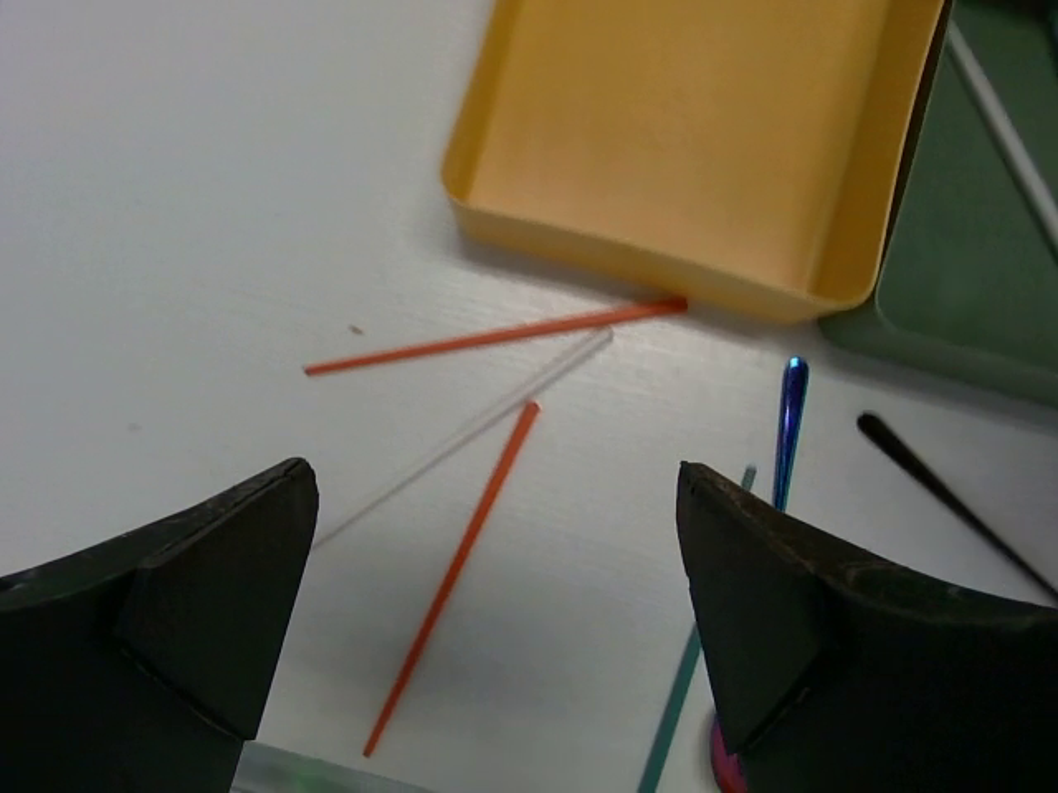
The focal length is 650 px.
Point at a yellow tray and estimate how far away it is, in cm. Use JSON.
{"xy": [700, 149], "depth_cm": 31.8}
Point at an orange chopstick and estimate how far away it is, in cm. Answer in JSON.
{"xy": [531, 412], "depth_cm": 31.5}
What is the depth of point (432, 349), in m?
0.318
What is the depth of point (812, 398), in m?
0.314
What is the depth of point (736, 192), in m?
0.317
